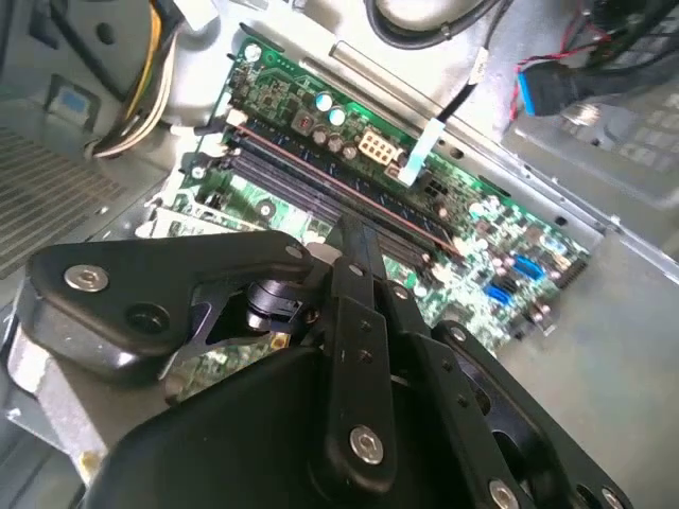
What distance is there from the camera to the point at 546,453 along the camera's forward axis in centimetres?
8.6

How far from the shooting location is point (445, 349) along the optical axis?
0.097 meters

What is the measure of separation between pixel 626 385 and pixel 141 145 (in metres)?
0.294

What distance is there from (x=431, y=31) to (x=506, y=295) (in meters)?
0.166

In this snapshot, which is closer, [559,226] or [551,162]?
[551,162]

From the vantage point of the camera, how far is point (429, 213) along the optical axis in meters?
0.251

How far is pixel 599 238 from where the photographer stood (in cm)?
27.0

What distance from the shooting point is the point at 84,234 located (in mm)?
170

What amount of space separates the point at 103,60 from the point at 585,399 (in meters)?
0.321

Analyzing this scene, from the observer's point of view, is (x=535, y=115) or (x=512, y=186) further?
(x=512, y=186)

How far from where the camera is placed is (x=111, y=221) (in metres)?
0.187

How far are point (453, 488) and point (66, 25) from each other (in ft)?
0.875

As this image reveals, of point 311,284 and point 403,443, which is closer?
point 403,443

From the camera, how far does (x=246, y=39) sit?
0.689 feet

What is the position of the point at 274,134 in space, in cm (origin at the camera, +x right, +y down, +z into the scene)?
(-3.3, -6.2, 21.5)

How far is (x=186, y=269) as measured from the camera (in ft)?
0.281

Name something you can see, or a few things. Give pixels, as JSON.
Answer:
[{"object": "ram", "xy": [319, 175]}]

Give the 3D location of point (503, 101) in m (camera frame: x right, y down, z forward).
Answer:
(0.094, -0.087, 0.238)
